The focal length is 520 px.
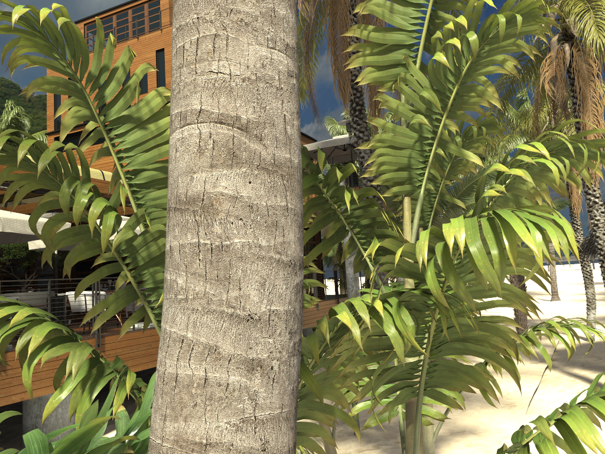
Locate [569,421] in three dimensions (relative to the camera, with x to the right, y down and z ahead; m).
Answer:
(1.19, 0.91, 2.34)

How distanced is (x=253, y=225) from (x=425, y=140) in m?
2.15

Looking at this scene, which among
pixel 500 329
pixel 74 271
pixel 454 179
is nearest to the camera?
pixel 500 329

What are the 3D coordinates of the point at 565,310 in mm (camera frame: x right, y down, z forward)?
(15088, 5378, 30097)

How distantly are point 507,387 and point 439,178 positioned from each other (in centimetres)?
783

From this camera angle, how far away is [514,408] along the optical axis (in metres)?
9.55

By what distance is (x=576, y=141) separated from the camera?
3.30 meters

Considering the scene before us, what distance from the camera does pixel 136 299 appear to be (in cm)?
294

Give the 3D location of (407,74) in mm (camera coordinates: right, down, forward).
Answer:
(639, -866, 3191)

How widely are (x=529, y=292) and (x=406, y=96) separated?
173 feet

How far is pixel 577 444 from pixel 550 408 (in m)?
8.50

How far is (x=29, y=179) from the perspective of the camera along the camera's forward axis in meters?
2.73

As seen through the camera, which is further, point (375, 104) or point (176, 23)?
point (375, 104)

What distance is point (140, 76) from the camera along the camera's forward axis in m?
2.78

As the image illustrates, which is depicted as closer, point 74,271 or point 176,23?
point 176,23

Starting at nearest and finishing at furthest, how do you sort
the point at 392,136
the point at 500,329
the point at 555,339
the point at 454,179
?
the point at 500,329, the point at 392,136, the point at 454,179, the point at 555,339

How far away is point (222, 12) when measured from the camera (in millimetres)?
1455

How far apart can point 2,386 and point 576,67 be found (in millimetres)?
11089

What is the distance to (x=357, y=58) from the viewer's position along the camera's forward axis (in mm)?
3388

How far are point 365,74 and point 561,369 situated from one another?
1268 cm

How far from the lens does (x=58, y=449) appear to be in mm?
1588

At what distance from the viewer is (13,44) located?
2671 mm

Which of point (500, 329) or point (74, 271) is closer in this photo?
point (500, 329)
